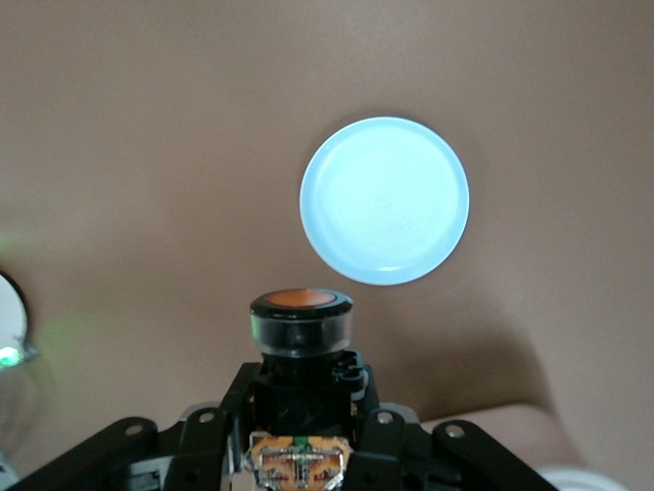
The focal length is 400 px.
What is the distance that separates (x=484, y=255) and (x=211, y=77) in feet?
1.238

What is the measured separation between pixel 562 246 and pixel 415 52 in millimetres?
264

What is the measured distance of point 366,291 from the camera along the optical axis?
19.22 inches

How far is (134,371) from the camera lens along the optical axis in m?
0.584

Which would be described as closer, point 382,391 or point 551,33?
point 551,33

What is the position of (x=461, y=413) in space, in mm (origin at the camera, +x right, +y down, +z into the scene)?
(167, 209, 502)

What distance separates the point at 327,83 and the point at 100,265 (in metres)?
0.394

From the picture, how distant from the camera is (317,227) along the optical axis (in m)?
0.469

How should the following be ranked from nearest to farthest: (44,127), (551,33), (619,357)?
1. (551,33)
2. (619,357)
3. (44,127)

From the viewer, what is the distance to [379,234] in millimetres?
462

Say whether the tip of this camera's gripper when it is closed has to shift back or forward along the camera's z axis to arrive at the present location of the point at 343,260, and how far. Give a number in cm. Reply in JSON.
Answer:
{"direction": "forward", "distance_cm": 30.9}

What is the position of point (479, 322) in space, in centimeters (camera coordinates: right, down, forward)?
(17.9, 8.7, 47.3)

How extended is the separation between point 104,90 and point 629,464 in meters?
0.792

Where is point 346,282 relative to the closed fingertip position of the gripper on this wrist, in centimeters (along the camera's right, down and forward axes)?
(3.1, -2.2, 32.5)

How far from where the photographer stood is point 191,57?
45.7 cm

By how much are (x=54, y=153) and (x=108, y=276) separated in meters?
0.176

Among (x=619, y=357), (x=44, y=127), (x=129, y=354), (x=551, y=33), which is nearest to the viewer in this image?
(x=551, y=33)

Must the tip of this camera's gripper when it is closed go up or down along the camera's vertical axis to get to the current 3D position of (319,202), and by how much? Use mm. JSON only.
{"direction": "up", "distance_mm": 118}

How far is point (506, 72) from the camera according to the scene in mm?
403

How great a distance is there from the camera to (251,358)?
1.776 ft

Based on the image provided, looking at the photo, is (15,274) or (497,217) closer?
(497,217)

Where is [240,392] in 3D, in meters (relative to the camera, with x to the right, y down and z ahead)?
(-0.031, 0.049, 0.136)

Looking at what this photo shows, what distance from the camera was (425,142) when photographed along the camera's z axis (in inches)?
16.78

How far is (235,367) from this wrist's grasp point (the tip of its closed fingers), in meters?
0.416

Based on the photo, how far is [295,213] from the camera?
480 millimetres

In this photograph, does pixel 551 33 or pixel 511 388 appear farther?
pixel 511 388

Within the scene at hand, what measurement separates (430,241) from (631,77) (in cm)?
25.0
